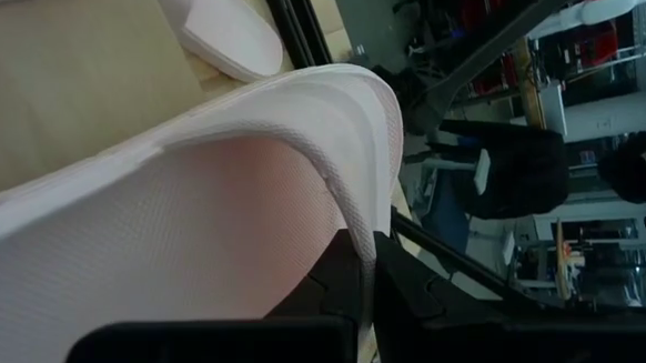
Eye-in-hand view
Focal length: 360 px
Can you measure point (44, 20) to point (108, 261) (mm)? 93 mm
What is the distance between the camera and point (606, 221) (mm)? 4533 mm
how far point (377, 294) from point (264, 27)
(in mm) 392 mm
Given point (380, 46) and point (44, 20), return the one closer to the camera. point (44, 20)
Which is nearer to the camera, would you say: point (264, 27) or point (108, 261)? point (108, 261)
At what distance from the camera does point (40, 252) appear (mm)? 116 mm
